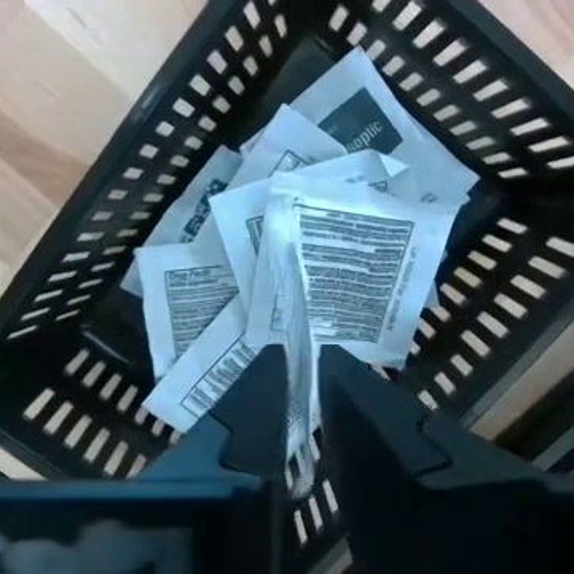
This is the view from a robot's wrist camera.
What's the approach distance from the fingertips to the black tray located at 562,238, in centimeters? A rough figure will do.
around 4cm
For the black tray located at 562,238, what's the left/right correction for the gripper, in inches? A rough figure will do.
right 3in
